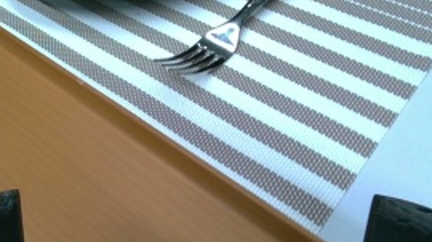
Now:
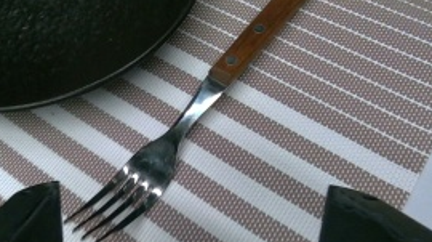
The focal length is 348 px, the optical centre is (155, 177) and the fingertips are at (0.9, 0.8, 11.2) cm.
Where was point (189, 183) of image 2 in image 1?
[248, 55]
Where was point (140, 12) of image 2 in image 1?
out of view
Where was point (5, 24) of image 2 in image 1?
out of view
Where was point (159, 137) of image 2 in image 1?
[221, 22]
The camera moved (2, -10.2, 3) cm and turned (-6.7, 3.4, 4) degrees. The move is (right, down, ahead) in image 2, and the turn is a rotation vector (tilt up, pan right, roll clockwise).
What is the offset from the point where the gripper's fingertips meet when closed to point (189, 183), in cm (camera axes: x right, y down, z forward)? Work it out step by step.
In image 1: (248, 55)
Lens distortion: small
Without the rotation = (248, 55) rotated by (6.7, -3.4, -4) degrees = (220, 3)
Parallax in y = 3 − 183 = -180 px
Pixels from centre = 3 − 177 = -174 px
Depth = (focal length × move down − pixels from centre × move ahead) / parallax = (348 × (-10.2) − (-174) × 3) / (-180) = (-3549.6 − (-522)) / (-180) = -3027.6 / (-180) = 16.8 cm
Right of the camera = (x − centre x) × depth / focal length = (189 − 155) × 16.8 / 348 = 1.6 cm
Down from the camera = (y − centre y) × depth / focal length = (183 − 177) × 16.8 / 348 = 0.3 cm
Offset = (right, down, depth) − fingertips = (1.6, 0.3, 16.8) − (0.9, 0.8, 11.2) = (0.7, -0.5, 5.6) cm
Is that point where the fingertips would close? no
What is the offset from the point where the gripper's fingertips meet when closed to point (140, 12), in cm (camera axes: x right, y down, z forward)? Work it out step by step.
In image 1: out of view, so can't triangulate
Depth by eye ≈ 19.2 cm
Right of the camera = (x − centre x) × depth / focal length = (140 − 155) × 19.2 / 348 = -0.8 cm
Down from the camera = (y − centre y) × depth / focal length = (12 − 177) × 19.2 / 348 = -9.1 cm
Offset = (right, down, depth) − fingertips = (-0.8, -9.1, 19.2) − (0.9, 0.8, 11.2) = (-1.7, -9.9, 8.0) cm
Is that point where the fingertips would close? no
